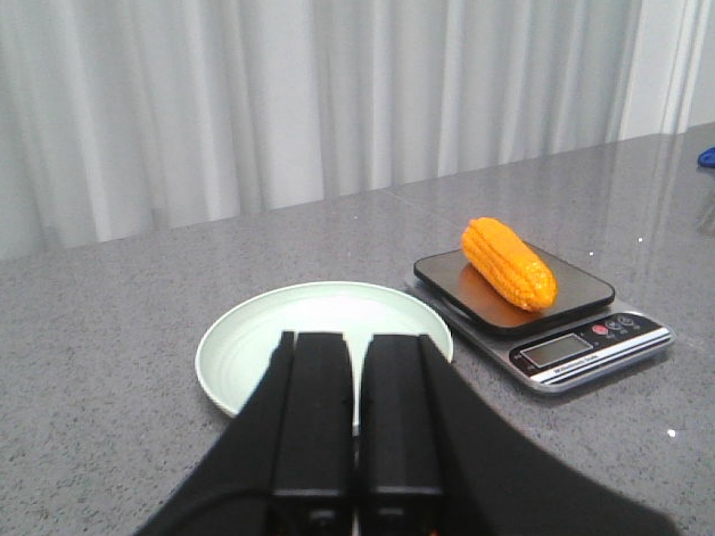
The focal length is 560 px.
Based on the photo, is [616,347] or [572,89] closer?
[616,347]

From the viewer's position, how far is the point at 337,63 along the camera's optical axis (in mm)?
798

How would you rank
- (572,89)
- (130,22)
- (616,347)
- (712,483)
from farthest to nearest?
(572,89), (130,22), (616,347), (712,483)

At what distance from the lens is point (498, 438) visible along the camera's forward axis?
0.078 m

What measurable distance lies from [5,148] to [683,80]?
1.158 meters

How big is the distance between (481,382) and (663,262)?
0.315 meters

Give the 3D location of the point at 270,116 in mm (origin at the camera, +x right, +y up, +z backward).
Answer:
(-122, 212, -775)

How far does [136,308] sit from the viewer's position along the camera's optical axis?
1.828 ft

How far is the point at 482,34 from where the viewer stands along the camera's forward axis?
0.888 meters

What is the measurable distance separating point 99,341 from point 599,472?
16.26 inches

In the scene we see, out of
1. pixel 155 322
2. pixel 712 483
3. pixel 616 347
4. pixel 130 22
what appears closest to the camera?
pixel 712 483

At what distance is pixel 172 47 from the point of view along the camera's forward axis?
0.687 m

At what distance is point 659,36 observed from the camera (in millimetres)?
1044

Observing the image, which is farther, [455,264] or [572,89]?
[572,89]

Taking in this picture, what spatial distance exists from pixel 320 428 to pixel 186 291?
1.741 feet

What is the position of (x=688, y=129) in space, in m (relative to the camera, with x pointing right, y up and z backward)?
(0.687, 0.289, -1.156)

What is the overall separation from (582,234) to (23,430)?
0.606m

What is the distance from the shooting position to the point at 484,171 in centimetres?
95.2

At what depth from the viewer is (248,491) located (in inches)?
2.77

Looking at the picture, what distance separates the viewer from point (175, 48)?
2.255 feet

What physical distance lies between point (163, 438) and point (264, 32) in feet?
1.793

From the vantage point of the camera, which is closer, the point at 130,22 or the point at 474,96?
the point at 130,22

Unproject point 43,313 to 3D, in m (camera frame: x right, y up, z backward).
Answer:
(-0.308, -0.044, -0.557)
